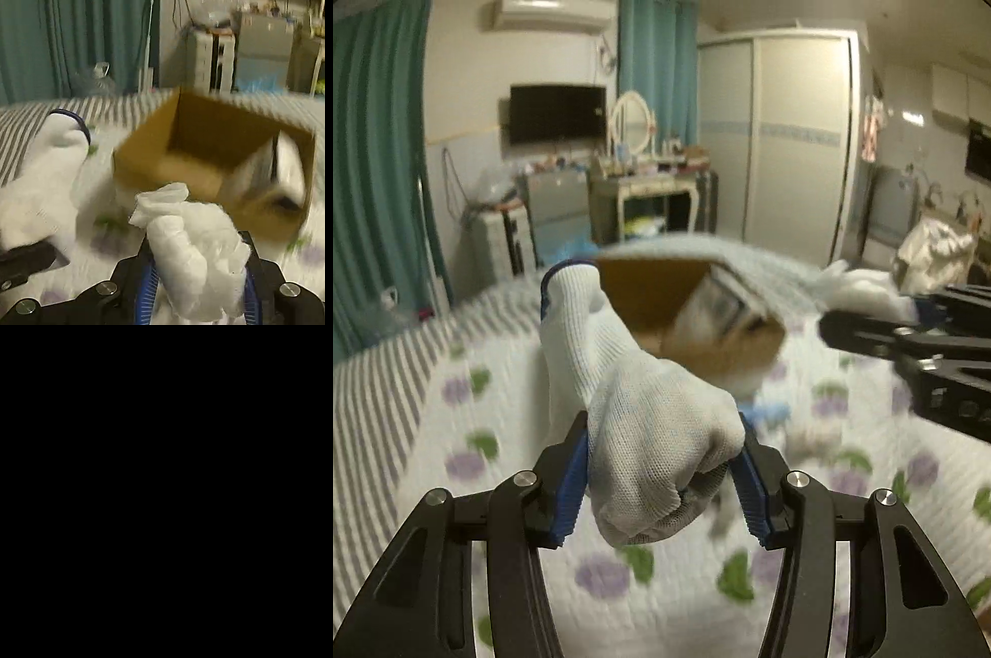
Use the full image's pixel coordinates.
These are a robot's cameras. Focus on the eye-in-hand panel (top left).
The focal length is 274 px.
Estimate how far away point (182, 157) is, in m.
0.458
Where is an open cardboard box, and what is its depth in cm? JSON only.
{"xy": [221, 157], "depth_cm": 45.3}
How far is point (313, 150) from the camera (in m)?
0.338
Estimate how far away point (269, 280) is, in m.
0.084
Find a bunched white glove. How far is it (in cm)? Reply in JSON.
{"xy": [198, 250], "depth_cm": 9.5}
